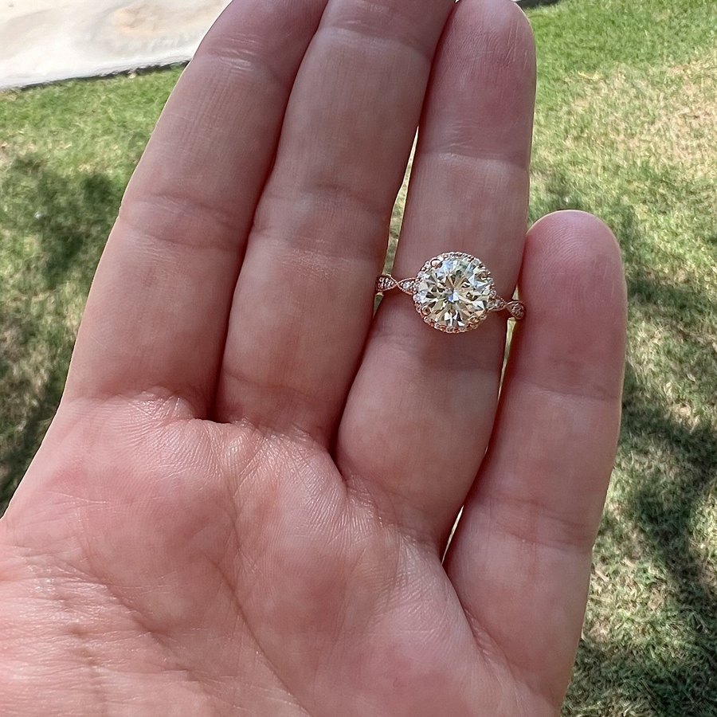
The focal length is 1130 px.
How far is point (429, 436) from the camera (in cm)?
15.0
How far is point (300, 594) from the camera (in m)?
0.144
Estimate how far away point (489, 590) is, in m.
0.147
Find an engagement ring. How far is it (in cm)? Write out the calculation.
Position in the image: (452, 293)
Endpoints: (378, 279), (524, 306)
Size in pixels = √((524 - 378)² + (306 - 279)²) = 148 px
Actual size ≈ 2.0 cm
Depth = focal length · actual size / size in pixels = 1130 · 2.0 / 148 = 15.3 cm
